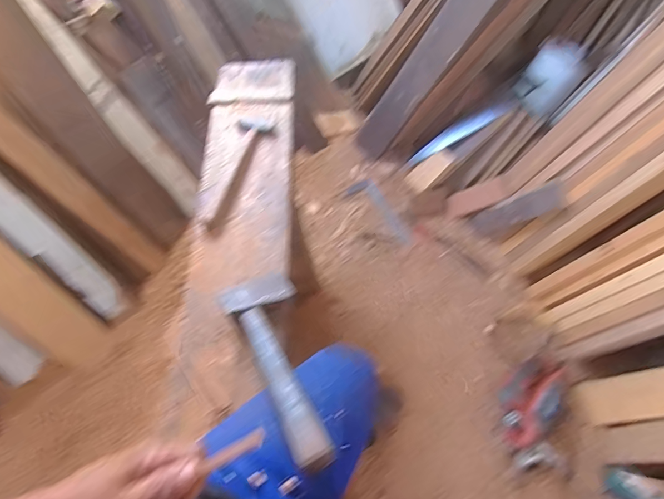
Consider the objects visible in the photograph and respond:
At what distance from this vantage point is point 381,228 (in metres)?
1.456

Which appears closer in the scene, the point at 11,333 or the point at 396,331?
the point at 11,333

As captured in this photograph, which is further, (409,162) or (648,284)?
(409,162)

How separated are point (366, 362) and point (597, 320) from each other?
2.658 ft

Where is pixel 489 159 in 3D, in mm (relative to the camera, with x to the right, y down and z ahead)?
(547, -313, 1421)

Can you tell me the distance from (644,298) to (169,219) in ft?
4.204

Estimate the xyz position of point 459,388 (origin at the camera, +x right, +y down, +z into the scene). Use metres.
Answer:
(0.375, 0.410, 1.210)

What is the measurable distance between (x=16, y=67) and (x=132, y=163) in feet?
0.974

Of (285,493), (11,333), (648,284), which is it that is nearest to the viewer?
(285,493)

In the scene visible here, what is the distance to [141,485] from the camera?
0.327 metres

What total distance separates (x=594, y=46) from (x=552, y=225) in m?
0.677

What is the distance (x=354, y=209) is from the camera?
1484mm

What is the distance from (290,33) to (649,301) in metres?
1.367

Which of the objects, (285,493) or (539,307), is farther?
(539,307)

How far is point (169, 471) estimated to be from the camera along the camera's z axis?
336 millimetres

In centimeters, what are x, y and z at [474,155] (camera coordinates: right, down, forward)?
(49.9, -32.9, 143.8)

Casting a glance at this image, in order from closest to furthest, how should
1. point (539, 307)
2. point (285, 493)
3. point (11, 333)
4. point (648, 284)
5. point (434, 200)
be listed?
point (285, 493), point (11, 333), point (648, 284), point (539, 307), point (434, 200)

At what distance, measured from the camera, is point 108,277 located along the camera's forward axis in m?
1.047

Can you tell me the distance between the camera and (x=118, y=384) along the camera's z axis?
1.015 meters

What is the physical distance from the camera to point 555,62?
1290 millimetres

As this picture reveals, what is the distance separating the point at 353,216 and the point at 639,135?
0.834 meters

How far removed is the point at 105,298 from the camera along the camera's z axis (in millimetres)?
1052

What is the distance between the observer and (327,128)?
5.226 ft
